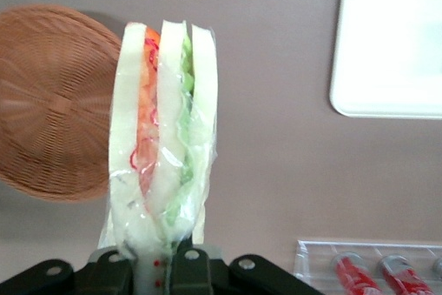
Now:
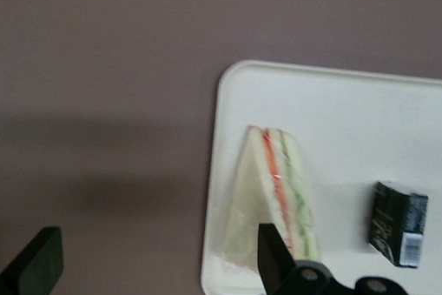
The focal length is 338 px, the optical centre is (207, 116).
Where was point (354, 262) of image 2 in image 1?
out of view
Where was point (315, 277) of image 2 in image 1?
on the gripper
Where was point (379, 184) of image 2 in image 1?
out of view
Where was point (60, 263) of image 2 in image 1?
on the gripper
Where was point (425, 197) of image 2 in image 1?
out of view
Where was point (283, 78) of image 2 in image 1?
out of view
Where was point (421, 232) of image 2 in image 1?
out of view
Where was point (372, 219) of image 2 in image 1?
out of view
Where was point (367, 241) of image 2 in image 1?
out of view
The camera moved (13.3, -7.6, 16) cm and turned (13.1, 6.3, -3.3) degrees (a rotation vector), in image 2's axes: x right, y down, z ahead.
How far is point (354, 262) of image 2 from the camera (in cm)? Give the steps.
Match in image 1: out of view, so can't triangulate
Estimated depth ≈ 37.4 cm
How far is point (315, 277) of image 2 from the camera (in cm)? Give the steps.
Match in image 1: it moves with the camera, so can't triangulate
Estimated depth ≈ 10.2 cm
